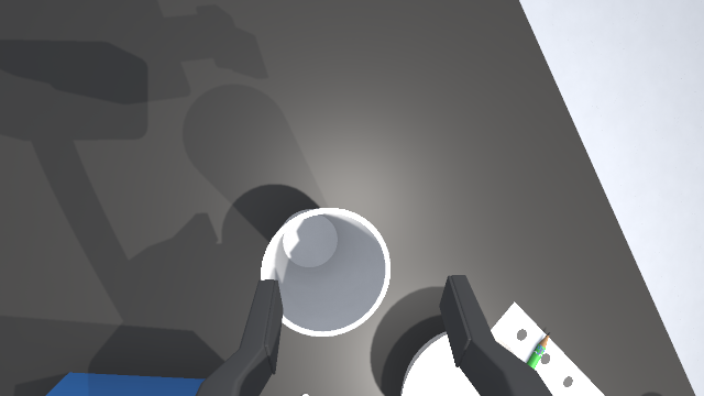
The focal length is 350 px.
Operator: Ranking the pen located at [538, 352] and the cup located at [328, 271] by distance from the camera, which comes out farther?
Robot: the pen
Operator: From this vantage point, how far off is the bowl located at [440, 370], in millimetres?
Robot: 318 mm
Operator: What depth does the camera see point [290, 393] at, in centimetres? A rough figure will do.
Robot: 29 cm
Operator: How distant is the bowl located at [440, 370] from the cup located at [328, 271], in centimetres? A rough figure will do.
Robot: 15 cm
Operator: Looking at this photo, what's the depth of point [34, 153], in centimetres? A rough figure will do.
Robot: 24 cm
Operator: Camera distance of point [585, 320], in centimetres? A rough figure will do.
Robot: 35 cm
